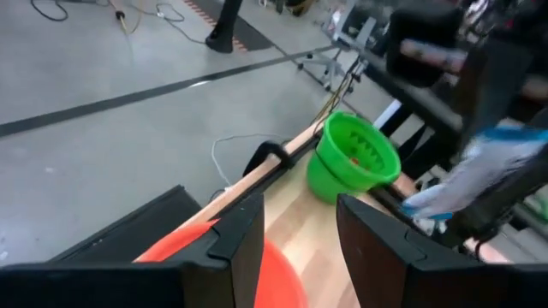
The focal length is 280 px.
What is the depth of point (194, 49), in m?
2.331
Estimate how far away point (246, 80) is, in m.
2.360
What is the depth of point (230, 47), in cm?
251.9
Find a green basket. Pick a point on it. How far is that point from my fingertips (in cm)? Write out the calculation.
Where the fingertips would meet: at (302, 205), depth ≈ 11.0 cm
Green basket: at (339, 172), depth ≈ 48.8 cm
Ahead = object depth − fingertip depth = 48.8 − 11.0 = 37.8 cm
Right of the fingertips ≈ 10.1 cm
Down from the fingertips ≈ 0.9 cm
Total distance = √(ahead² + right² + down²) = √(37.8² + 10.1² + 0.9²) = 39.1 cm
